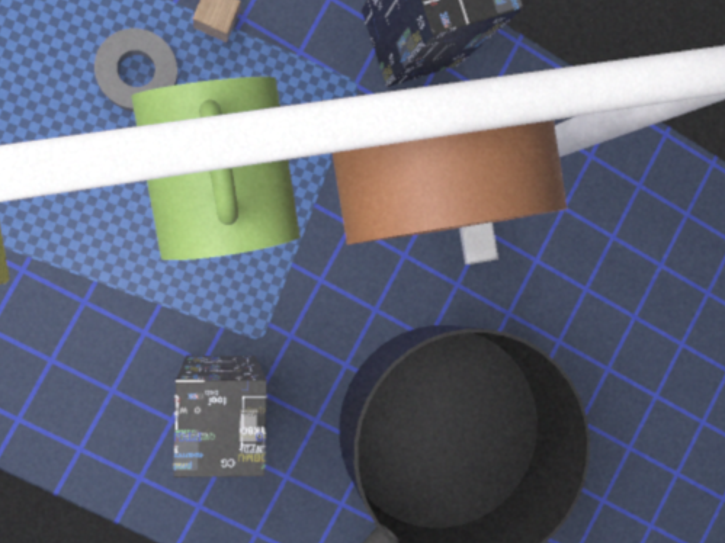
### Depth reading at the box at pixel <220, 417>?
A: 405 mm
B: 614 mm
B: 614 mm

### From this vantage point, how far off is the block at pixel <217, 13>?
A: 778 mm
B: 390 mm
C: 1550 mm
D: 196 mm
A: 778 mm

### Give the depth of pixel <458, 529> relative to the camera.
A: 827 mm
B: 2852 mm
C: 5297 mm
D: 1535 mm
A: 827 mm

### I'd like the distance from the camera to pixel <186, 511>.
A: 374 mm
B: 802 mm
B: 802 mm

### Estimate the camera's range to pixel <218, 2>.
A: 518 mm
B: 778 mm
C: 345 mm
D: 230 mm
B: 778 mm

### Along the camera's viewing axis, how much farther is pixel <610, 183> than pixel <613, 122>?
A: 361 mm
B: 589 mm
A: 361 mm

